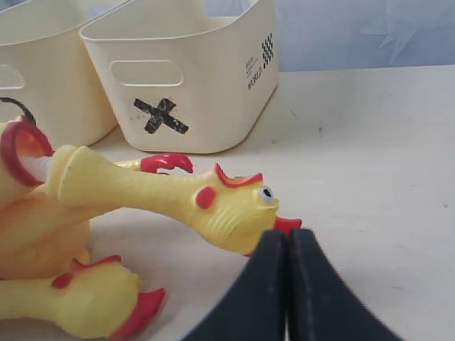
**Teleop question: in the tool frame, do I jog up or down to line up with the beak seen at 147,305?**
down

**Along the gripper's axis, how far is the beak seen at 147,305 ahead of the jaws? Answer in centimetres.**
16.9

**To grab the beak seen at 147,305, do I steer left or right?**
left

